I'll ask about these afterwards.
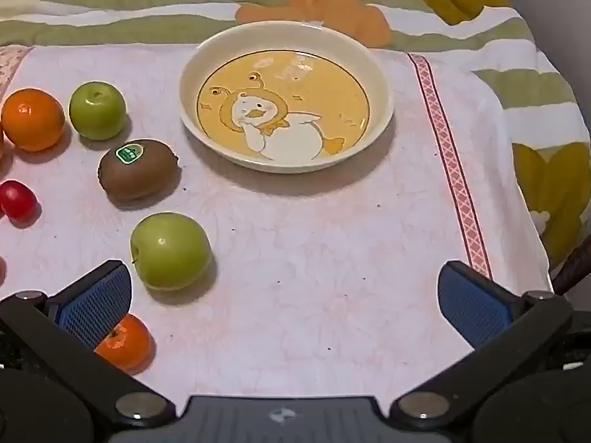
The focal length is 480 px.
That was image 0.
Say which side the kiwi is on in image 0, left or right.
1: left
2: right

1

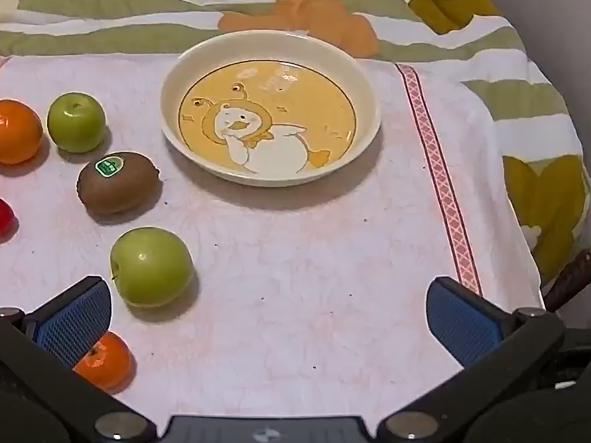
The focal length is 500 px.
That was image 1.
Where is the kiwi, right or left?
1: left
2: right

1

